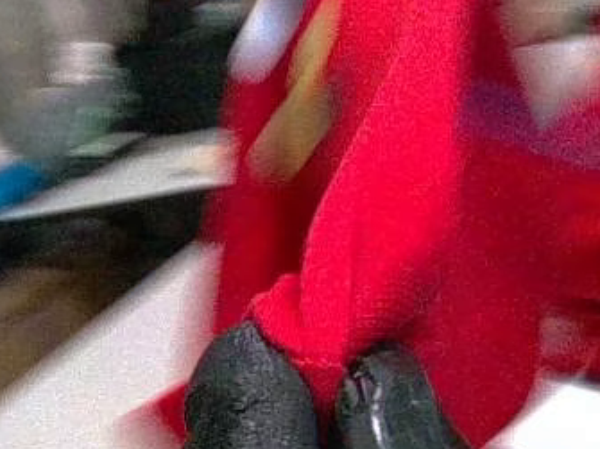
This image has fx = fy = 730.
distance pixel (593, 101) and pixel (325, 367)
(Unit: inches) roughly 21.6 inches
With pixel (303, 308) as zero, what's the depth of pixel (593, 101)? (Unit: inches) roughly 19.1 inches
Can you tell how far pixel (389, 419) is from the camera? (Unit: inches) roughly 2.7 inches
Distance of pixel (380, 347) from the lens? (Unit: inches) roughly 3.1 inches
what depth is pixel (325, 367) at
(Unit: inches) roughly 3.0 inches
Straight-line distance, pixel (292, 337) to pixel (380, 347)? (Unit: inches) roughly 0.4 inches
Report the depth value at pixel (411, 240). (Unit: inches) roughly 3.6 inches
